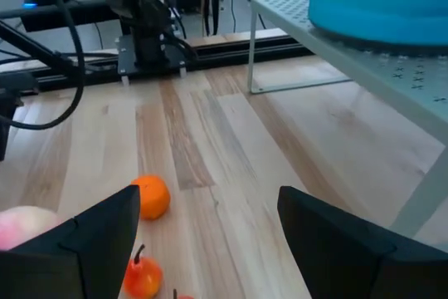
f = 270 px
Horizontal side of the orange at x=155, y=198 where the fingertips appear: right
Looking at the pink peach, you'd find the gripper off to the right in this shot.
